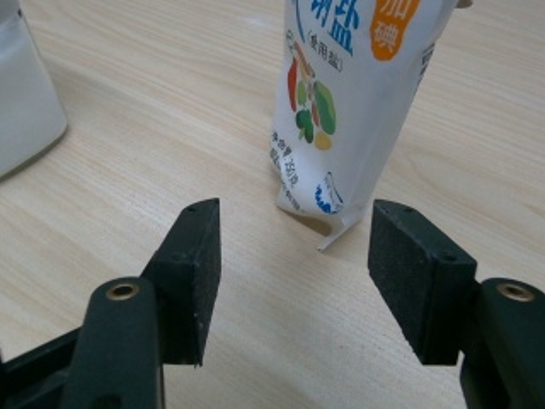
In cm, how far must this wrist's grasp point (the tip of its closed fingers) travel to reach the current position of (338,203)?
3.5

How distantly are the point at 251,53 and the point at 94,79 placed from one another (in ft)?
0.367

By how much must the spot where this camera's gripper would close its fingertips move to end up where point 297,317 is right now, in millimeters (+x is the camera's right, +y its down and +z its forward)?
(4, 40, 41)

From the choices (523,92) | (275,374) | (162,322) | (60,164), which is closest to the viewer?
(162,322)

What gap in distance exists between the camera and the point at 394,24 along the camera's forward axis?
89mm

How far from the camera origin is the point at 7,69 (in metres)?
0.159

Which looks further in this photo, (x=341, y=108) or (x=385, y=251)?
(x=341, y=108)

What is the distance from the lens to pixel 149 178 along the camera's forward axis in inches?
7.58

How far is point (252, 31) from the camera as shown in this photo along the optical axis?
29.8 centimetres

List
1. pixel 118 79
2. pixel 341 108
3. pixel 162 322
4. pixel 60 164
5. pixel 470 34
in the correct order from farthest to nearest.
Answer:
pixel 470 34 > pixel 118 79 > pixel 60 164 > pixel 341 108 > pixel 162 322

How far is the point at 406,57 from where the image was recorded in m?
0.092

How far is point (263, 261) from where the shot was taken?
0.168 m

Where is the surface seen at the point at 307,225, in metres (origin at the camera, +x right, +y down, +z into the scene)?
(0.017, 0.010, 0.183)

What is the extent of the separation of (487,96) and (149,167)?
0.785 feet

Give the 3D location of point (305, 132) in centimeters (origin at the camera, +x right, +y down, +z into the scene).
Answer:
(1.4, -3.0, 15.3)

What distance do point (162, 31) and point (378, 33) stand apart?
24.2cm

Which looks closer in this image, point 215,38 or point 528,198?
point 528,198

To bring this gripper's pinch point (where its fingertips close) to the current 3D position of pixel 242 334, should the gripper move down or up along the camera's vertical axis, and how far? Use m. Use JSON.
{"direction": "down", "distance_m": 0.045}

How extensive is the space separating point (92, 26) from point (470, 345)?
1.059ft

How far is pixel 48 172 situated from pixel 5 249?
4.7 centimetres

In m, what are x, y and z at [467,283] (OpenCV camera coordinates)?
(0.037, 0.015, 0.071)

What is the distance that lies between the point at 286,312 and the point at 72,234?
104 mm

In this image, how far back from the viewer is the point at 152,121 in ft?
0.721

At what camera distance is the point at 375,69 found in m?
0.098

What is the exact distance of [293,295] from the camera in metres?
0.159

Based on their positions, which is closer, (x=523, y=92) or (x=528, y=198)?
(x=528, y=198)

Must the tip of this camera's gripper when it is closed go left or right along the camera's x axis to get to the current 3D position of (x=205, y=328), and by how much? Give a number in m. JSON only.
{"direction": "left", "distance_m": 0.021}
